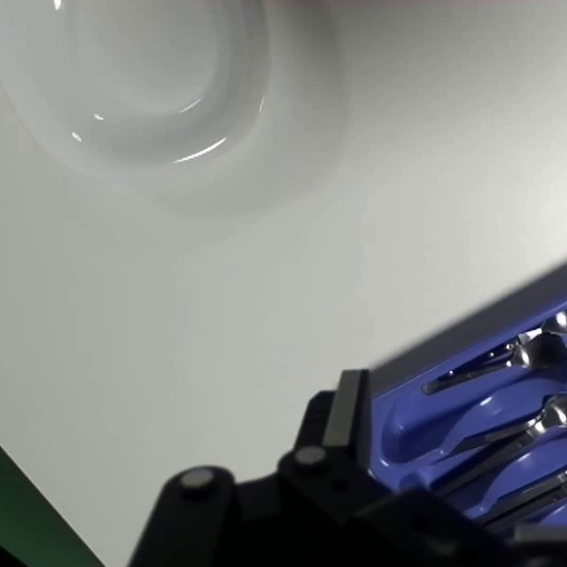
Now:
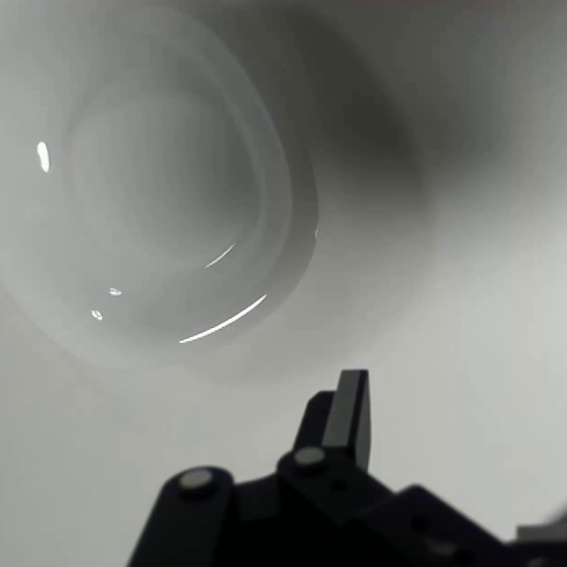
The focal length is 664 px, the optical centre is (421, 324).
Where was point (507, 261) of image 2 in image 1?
[393, 161]
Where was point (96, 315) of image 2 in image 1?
[77, 137]
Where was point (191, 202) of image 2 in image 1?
[165, 61]
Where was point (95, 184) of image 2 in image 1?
[90, 28]
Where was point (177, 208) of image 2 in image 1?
[153, 63]
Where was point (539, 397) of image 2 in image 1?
[397, 266]
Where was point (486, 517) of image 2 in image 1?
[344, 347]
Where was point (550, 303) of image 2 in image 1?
[417, 198]
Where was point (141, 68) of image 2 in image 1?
out of view
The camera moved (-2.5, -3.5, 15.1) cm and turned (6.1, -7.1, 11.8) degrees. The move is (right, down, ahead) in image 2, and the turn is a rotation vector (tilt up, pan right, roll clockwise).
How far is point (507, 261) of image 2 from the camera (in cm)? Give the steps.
Match in image 1: (393, 161)
Lens distortion: small
Corrected for the turn = (393, 161) rotated by (-6.1, 7.1, -11.8) degrees = (450, 235)
Disparity in x = 450 − 507 = -57 px
Pixels from centre = 450 − 421 = 29 px
Depth = (focal length × move right − pixels from centre × move ahead) ÷ disparity = (664 × (-2.5) − 29 × 15.1) ÷ (-57) = (-1660 − 437.9) ÷ (-57) = -2097.9 ÷ (-57) = 36.8 cm
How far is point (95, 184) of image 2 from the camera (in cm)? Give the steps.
Match in image 1: (90, 28)
Lens distortion: small
Corrected for the turn = (90, 28) rotated by (-6.1, 7.1, -11.8) degrees = (155, 181)
Disparity in x = 155 − 95 = 60 px
Pixels from centre = 155 − 421 = -266 px
Depth = (focal length × move right − pixels from centre × move ahead) ÷ disparity = (664 × (-2.5) − (-266) × 15.1) ÷ 60 = (-1660 − (-4016.6)) ÷ 60 = 2356.6 ÷ 60 = 39.3 cm
